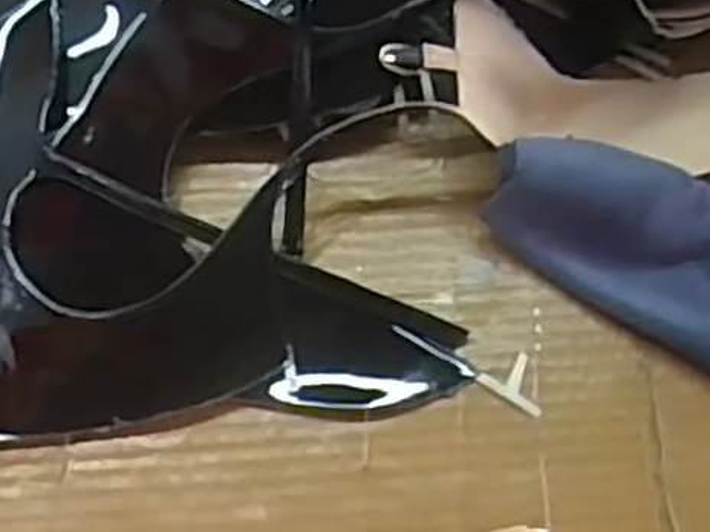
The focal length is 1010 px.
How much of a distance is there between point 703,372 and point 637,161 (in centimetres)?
9.3

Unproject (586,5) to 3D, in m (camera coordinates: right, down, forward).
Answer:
(0.110, -0.124, 0.475)

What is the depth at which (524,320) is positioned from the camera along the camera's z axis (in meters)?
0.425

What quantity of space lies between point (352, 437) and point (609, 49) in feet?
0.745

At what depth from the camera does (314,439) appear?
405 millimetres

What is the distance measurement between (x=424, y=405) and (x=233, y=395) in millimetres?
78

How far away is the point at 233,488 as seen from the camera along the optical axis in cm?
39.7

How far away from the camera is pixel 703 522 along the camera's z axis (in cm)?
38.3

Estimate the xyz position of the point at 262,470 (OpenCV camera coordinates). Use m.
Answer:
(-0.037, 0.081, 0.400)

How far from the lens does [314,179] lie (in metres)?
0.467

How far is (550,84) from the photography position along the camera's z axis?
473mm

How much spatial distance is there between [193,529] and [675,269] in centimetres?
22.6

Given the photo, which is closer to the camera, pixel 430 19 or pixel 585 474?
pixel 585 474

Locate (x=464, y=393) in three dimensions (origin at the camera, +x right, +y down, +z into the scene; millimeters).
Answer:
(45, 52, 410)

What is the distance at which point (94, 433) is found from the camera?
409 mm

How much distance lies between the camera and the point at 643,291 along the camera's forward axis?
1.363 feet

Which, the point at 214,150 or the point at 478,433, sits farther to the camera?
the point at 214,150

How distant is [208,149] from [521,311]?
157mm

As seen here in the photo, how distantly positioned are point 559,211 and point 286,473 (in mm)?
154

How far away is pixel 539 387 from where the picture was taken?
409 mm

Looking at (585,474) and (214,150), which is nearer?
(585,474)
